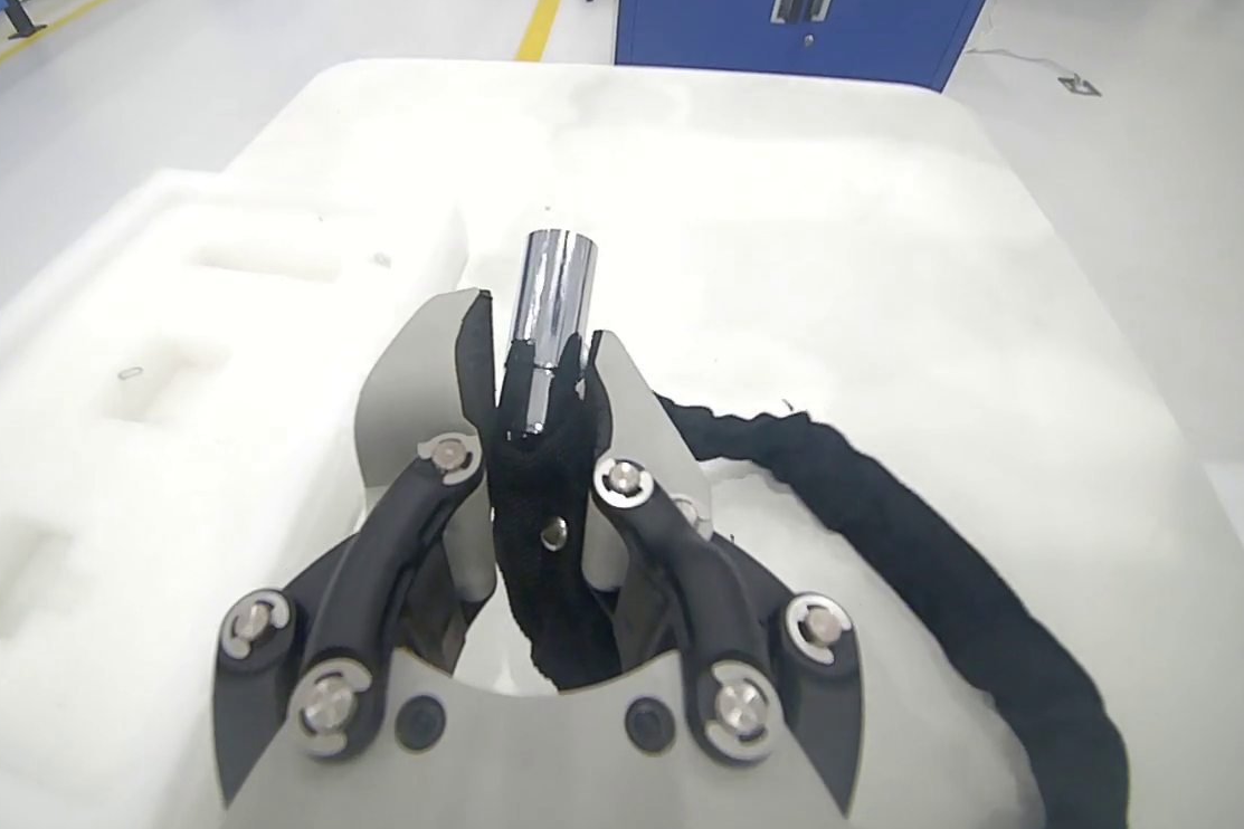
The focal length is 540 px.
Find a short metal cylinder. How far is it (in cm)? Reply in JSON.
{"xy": [556, 286], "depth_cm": 13.3}
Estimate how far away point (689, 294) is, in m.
0.312
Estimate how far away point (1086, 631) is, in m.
0.186
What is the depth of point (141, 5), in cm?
255.6
